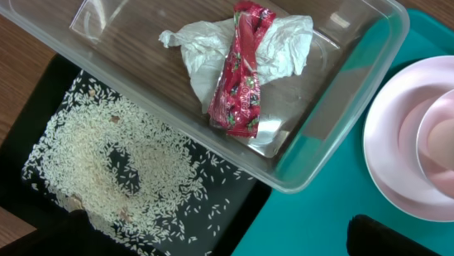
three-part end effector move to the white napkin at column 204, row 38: 0.016 metres left / 0.038 metres up / 0.201 metres forward.
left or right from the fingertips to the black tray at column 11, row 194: Left.
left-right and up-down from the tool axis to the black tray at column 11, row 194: 0.243 metres left / 0.130 metres down.
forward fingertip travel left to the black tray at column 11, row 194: 0.172 metres.
